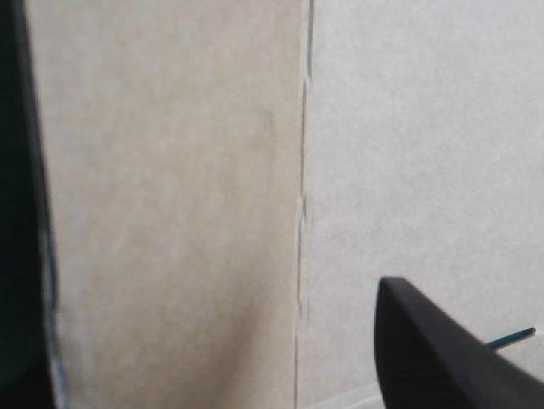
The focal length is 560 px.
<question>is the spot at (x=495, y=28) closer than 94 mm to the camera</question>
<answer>No.</answer>
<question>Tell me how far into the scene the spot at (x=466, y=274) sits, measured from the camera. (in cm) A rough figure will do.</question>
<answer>The camera is 22 cm from the spot at (x=466, y=274).</answer>
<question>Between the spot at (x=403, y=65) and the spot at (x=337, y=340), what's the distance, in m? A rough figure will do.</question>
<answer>It's about 0.09 m.</answer>
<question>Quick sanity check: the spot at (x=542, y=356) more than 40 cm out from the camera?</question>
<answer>No.</answer>
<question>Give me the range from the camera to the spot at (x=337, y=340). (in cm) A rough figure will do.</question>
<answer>Somewhere near 19 cm.</answer>
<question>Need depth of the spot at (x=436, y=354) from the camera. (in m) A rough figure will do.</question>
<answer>Close to 0.09 m.</answer>
